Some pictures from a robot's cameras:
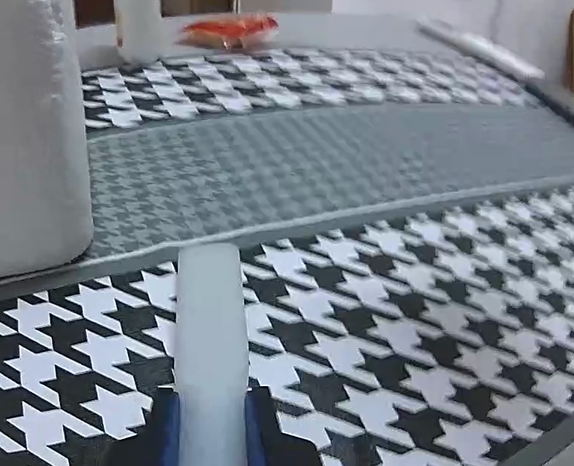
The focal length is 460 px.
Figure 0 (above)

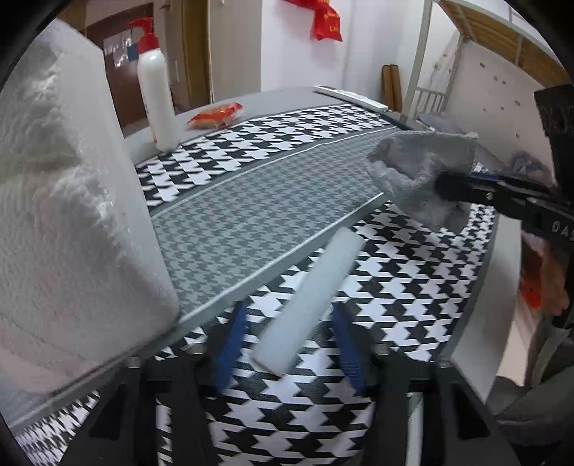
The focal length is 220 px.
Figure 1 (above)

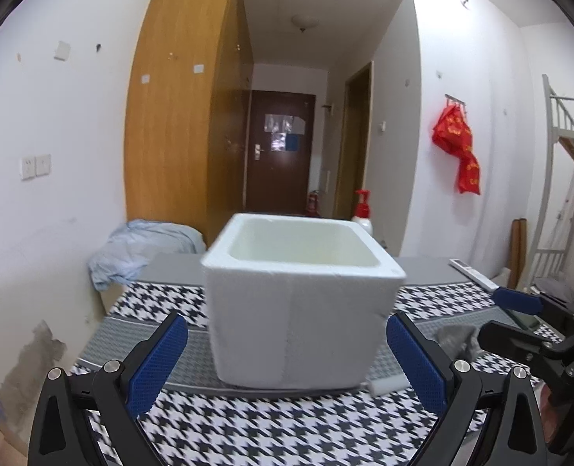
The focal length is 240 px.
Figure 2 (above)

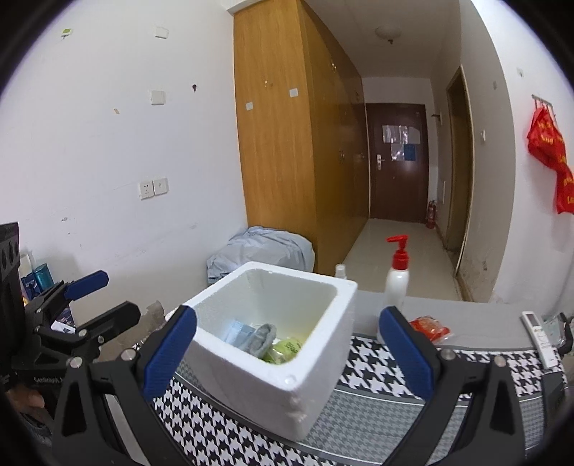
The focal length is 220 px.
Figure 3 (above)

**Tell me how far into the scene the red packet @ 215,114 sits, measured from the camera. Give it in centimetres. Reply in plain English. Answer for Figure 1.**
Looks like 27.3 centimetres.

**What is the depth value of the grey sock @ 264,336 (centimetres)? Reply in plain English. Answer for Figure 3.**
Roughly 30.4 centimetres from the viewpoint.

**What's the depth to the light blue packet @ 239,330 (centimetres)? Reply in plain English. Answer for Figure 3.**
It's roughly 30.4 centimetres from the lens.

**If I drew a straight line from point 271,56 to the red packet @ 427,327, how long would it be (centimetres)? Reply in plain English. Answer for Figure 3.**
That's roughly 172.3 centimetres.

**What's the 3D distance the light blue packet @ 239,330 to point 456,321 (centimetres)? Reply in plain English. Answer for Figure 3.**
roughly 43.9 centimetres

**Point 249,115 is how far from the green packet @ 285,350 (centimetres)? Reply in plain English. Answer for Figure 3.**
I'd say 157.3 centimetres.

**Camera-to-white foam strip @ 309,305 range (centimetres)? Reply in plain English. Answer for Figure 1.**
It's about 12.8 centimetres away.

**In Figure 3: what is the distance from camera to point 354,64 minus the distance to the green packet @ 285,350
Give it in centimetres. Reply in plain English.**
Something like 201.4 centimetres.

